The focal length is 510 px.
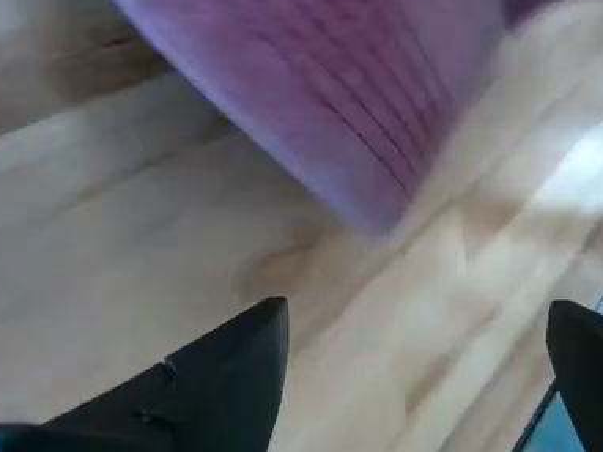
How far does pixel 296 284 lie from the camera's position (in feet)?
0.538

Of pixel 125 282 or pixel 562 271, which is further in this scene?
pixel 562 271

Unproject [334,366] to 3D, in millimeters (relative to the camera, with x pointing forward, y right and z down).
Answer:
(185, 12, 51)

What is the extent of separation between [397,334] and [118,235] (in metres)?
0.125

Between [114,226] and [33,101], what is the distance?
3.0cm

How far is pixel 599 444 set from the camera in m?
0.079

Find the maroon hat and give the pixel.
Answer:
(332,66)

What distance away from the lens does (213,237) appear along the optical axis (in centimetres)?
14.0

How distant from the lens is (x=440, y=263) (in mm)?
221

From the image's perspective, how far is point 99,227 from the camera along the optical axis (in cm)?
12.0

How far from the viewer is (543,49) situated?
0.822 feet

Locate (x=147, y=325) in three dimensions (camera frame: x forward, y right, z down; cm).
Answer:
(13.3, -3.7, 2.5)

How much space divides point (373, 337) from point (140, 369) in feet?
0.308

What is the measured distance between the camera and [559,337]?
9.4 cm

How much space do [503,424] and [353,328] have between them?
19.4cm

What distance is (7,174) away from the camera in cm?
10.7

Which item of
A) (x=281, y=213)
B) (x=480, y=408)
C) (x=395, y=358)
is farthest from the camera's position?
(x=480, y=408)

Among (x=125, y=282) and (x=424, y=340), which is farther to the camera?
(x=424, y=340)
